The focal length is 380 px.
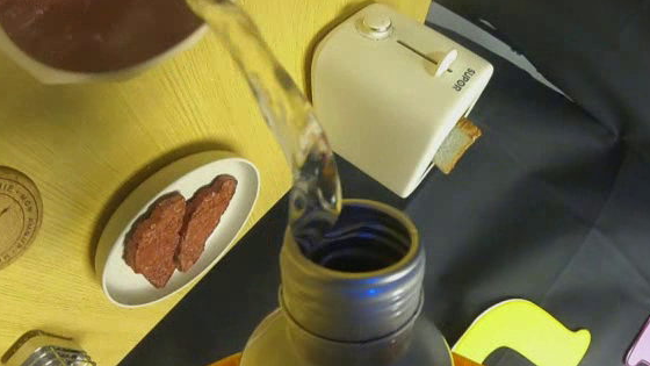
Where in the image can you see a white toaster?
(399, 92)

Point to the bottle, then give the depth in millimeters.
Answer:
[347,353], 79 millimeters

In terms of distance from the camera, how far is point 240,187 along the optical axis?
0.405m

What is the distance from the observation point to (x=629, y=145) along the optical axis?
818mm

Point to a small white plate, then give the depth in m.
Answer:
(121,278), 0.311 m

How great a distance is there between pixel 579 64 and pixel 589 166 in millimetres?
302

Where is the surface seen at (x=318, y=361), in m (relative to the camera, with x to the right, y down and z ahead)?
(-0.002, 0.050, 0.084)

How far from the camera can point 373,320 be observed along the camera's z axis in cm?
7.5

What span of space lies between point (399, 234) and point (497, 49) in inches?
41.84

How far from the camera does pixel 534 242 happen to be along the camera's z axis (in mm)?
705

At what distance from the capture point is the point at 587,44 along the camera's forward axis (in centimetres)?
69.4

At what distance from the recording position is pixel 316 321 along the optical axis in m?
0.077

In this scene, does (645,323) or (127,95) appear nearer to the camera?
(127,95)

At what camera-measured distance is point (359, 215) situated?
0.091 m

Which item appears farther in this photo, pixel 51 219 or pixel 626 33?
pixel 626 33

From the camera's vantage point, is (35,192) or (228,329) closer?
(35,192)

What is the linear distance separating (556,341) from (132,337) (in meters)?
0.781

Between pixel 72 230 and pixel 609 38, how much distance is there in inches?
40.10

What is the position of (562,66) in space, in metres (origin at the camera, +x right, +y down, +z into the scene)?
(0.607, -0.360, 0.808)

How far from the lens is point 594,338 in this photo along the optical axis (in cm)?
62.4
